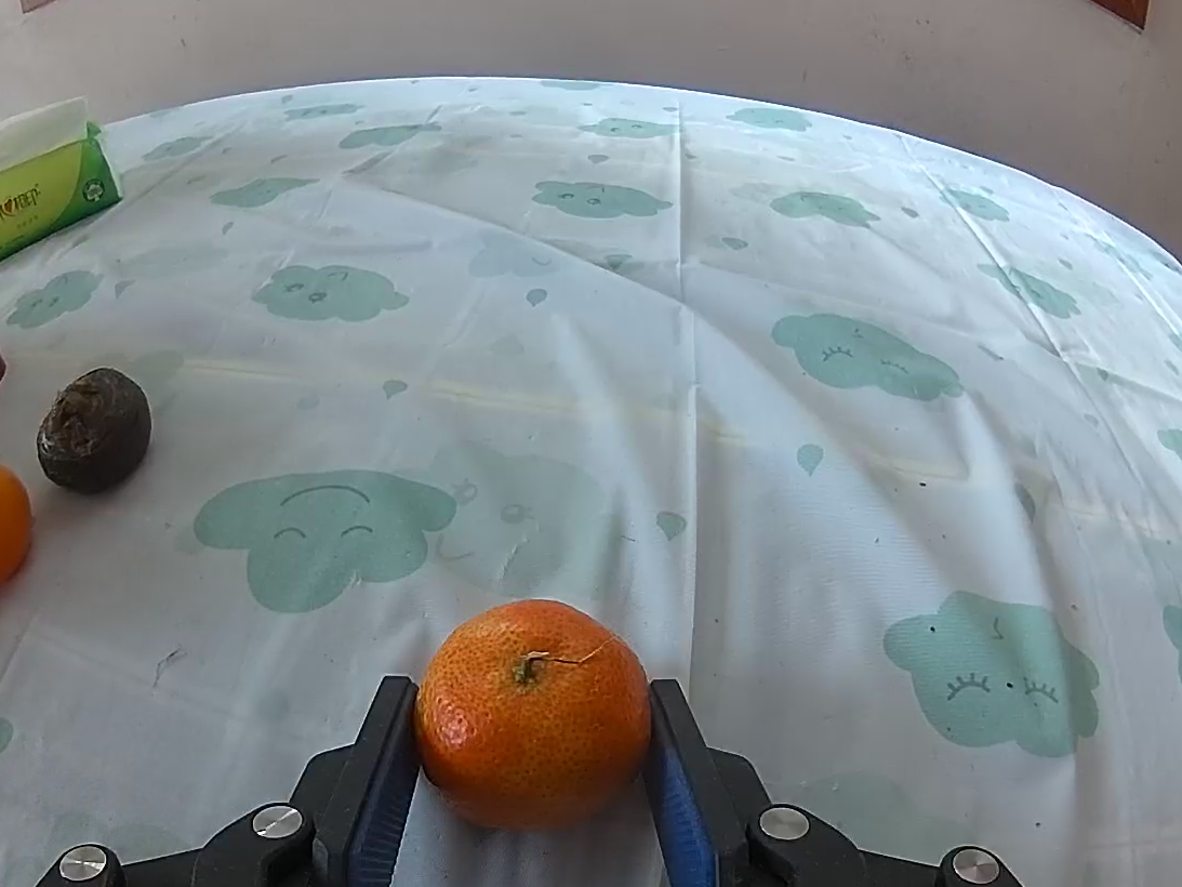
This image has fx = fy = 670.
<question>How wide does the small orange fruit at pixel (532, 705) measure (mm)? Answer in JSON.</question>
<answer>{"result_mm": 38}</answer>
<question>distance camera the dark brown fruit at pixel (93, 437)
Give it in mm. Answer in JSON.</question>
<answer>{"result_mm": 163}</answer>
